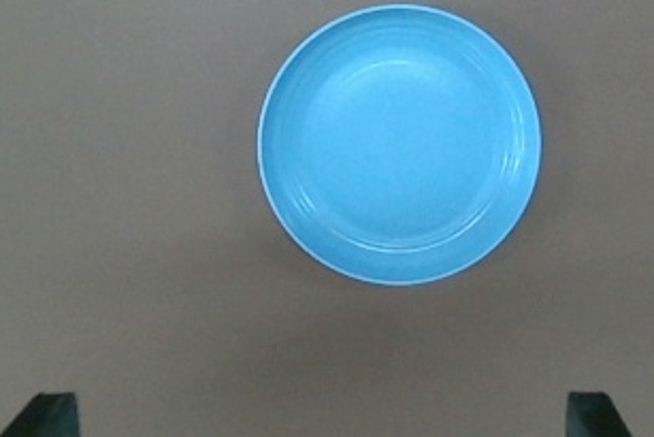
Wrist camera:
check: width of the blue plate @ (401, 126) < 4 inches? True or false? False
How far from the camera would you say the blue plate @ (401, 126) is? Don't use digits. Twenty-three inches
